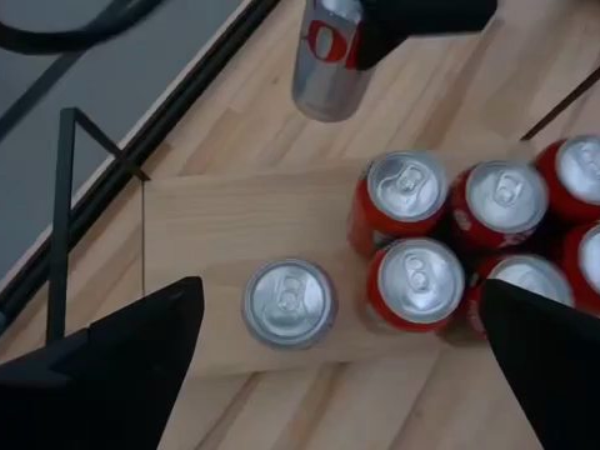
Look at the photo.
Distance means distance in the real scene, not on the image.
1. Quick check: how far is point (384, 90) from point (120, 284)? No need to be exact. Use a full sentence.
Point (384, 90) and point (120, 284) are 374mm apart.
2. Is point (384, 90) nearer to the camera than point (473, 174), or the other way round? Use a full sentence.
In the depth comparison of point (473, 174) and point (384, 90), the closer one is point (473, 174).
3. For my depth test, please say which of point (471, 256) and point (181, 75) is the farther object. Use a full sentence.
Of point (471, 256) and point (181, 75), the one sitting further away is point (181, 75).
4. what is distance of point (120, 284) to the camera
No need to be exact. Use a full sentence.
The distance from the camera to point (120, 284) is 431mm.
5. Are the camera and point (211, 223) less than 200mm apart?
no
